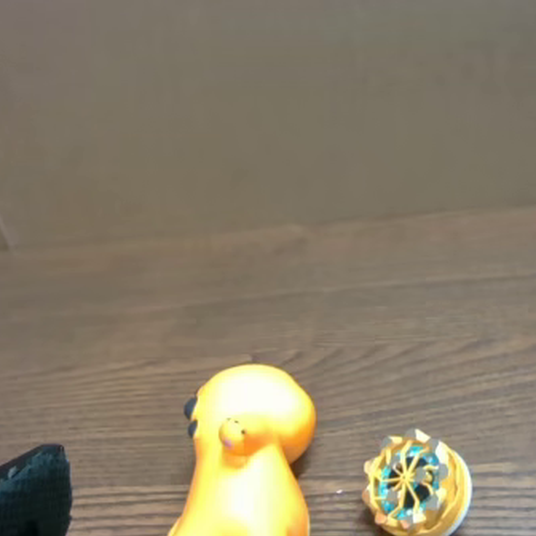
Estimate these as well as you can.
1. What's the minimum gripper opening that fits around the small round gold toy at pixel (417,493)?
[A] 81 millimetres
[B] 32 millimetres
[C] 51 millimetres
[C] 51 millimetres
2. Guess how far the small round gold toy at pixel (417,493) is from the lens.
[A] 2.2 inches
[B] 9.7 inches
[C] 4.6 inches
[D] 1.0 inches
[B] 9.7 inches
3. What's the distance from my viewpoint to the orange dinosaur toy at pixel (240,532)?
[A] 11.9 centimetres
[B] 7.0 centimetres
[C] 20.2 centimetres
[C] 20.2 centimetres
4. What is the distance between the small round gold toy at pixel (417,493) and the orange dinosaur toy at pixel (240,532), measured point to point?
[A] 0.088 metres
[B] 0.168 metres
[A] 0.088 metres
